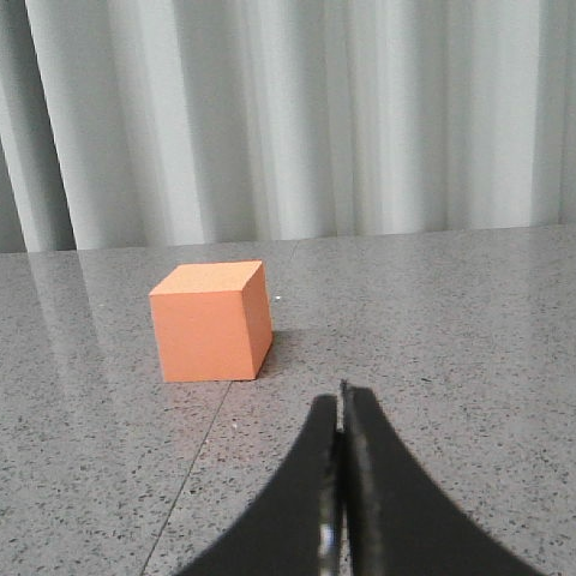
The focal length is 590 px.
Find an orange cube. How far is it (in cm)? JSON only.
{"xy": [210, 309], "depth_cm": 36.9}
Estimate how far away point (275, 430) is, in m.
0.325
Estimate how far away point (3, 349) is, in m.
0.455
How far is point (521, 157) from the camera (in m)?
0.680
